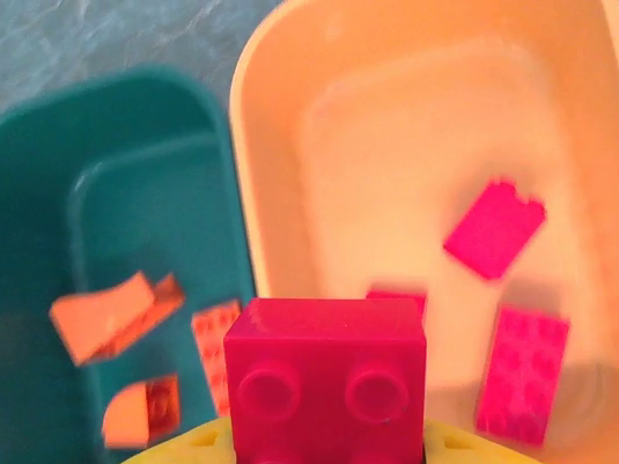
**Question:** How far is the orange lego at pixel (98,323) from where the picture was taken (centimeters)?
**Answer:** About 25.8cm

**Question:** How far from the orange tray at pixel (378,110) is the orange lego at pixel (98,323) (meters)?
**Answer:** About 0.200m

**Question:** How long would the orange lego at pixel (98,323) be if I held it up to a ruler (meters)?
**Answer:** About 0.074m

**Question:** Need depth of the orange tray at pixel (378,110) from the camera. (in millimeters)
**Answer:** About 252mm

